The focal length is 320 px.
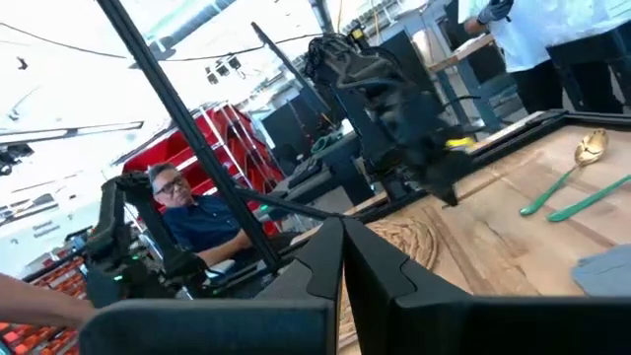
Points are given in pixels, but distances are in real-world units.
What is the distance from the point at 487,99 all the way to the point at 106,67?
3.622m

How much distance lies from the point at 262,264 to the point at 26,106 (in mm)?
3781

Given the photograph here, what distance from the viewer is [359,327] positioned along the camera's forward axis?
8.4 centimetres

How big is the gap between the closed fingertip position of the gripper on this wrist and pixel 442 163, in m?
0.389

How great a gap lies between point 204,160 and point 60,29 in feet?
10.434

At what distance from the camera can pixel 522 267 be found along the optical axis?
1.186 feet

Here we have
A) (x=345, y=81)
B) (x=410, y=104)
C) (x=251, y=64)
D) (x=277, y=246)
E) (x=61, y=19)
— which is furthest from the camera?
(x=251, y=64)

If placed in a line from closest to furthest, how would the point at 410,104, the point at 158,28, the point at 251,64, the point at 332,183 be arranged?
1. the point at 410,104
2. the point at 332,183
3. the point at 158,28
4. the point at 251,64

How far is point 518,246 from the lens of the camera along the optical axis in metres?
0.401

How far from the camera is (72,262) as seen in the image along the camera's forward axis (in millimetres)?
3053

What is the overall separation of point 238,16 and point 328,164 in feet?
10.165

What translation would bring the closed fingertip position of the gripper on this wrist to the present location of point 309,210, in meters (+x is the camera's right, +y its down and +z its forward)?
(-0.021, 0.060, 0.657)

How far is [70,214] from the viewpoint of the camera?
11.768 feet

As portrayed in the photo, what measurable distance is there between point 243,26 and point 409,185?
11.425 ft

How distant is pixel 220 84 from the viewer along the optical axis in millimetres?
3728

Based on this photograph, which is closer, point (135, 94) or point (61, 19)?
point (61, 19)

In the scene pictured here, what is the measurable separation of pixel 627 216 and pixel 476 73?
2269 millimetres

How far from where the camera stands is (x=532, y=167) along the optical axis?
1.831ft

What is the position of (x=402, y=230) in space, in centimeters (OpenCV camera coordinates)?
(16.7, 9.8, 59.6)

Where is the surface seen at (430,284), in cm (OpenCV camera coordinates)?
(2.3, 2.1, 6.3)

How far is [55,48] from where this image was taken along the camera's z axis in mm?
3071

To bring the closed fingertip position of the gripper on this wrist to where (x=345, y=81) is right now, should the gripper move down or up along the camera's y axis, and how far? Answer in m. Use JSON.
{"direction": "up", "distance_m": 0.170}

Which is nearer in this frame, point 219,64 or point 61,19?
point 61,19

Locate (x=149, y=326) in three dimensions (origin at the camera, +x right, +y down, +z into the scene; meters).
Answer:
(-0.018, 0.016, 0.035)

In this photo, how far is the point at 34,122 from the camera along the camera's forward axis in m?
3.243

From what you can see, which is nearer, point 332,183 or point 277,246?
point 277,246

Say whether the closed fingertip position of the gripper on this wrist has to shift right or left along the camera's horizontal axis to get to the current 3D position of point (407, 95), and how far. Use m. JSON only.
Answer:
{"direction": "right", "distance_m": 0.120}
